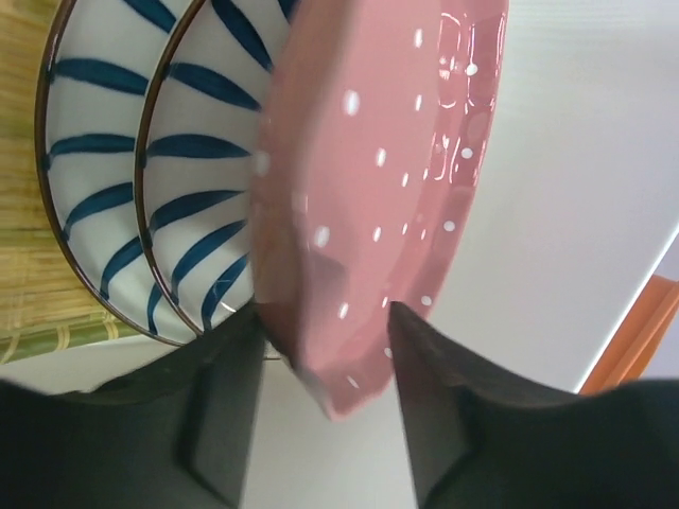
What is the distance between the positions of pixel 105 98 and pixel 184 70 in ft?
0.084

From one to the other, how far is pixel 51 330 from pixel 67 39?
99mm

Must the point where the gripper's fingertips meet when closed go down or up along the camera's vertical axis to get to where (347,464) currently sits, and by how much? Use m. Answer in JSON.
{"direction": "down", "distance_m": 0.081}

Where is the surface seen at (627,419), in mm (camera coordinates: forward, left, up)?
(35, -25, -14)

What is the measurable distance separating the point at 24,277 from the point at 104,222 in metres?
0.031

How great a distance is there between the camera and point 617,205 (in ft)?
0.795

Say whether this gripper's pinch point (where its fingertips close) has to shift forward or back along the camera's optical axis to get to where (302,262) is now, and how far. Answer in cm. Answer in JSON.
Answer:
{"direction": "back", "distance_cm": 2.3}

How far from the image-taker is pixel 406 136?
7.42 inches

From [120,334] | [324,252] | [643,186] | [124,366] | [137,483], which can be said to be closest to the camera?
[137,483]

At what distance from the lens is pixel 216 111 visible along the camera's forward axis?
5.81 inches

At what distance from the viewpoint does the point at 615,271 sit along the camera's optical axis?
0.243 meters

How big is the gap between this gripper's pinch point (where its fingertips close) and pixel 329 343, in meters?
0.021

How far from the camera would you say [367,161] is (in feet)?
0.533

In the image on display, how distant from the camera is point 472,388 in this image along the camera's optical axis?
0.071 m

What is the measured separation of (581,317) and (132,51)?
0.881ft

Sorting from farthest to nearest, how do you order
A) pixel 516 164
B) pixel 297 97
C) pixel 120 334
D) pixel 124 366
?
pixel 516 164 > pixel 124 366 > pixel 120 334 > pixel 297 97

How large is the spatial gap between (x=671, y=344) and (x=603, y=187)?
32.32 inches

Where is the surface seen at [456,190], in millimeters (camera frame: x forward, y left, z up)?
(242, -73, 40)

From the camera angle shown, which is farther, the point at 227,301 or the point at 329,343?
the point at 227,301

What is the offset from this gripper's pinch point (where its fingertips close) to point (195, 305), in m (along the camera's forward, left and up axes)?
(0.028, 0.057, -0.002)

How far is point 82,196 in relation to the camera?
13.7 centimetres

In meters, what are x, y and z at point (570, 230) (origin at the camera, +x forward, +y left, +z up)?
(0.258, -0.150, 0.017)

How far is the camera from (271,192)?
12.6 centimetres

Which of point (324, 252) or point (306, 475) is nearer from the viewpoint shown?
point (324, 252)

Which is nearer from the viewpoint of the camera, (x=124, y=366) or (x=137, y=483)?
(x=137, y=483)

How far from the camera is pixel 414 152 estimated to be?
201mm

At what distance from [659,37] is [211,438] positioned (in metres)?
0.277
